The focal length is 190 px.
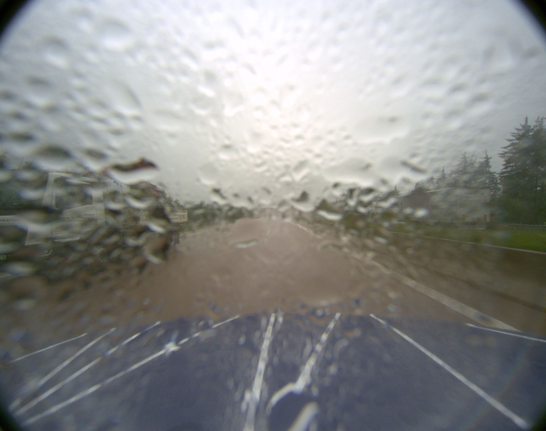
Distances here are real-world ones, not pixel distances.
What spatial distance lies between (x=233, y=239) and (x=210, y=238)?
2253mm

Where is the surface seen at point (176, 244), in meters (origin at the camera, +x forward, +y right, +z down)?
(10.11, -5.16, 1.42)

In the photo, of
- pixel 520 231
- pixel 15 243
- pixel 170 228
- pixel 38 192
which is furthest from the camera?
pixel 520 231

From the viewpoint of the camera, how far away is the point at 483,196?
1470 centimetres

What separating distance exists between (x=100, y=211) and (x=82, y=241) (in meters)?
1.05

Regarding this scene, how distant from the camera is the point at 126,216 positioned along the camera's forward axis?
297 inches

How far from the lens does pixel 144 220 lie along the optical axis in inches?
302

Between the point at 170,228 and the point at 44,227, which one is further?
the point at 170,228

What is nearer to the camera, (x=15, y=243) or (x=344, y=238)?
(x=15, y=243)

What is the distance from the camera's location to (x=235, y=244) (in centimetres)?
1135

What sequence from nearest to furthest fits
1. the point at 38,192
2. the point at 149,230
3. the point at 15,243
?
the point at 15,243
the point at 38,192
the point at 149,230

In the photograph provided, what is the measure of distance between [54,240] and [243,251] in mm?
6069

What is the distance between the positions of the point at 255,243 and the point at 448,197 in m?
18.8

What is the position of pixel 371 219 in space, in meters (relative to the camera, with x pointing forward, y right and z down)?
(26.35, 13.41, 0.25)

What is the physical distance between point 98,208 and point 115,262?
1.88 metres

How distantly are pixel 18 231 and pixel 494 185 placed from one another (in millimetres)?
24909

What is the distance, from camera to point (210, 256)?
8233mm

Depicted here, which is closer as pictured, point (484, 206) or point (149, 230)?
point (149, 230)

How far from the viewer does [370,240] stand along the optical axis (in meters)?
8.16

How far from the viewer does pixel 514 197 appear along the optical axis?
46.7 feet

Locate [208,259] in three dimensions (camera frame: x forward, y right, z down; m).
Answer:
(7.57, -2.59, 1.66)

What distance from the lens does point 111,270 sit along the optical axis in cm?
607

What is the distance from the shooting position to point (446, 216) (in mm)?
17649
